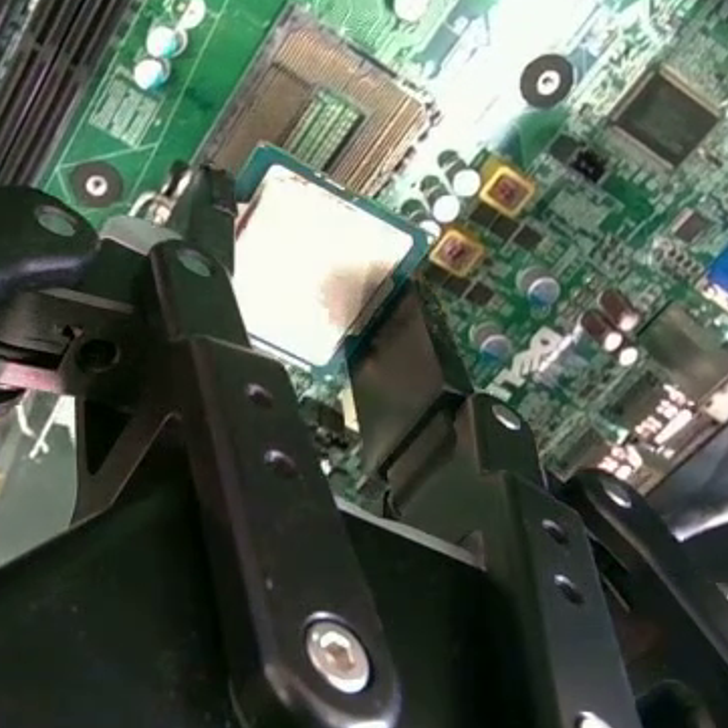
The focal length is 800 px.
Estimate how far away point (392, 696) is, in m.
0.06
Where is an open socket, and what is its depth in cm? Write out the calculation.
Location: (339, 93)
Edge pixels: (243, 79), (387, 175)
Apparent span = sqrt((387 - 243)**2 + (175 - 79)**2) = 173 px
Real span ~ 4.0 cm
Distance = focal length * real span / apparent span = 800 * 4.0 / 173 = 18.5 cm
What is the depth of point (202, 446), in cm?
8.0
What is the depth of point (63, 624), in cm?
6.2
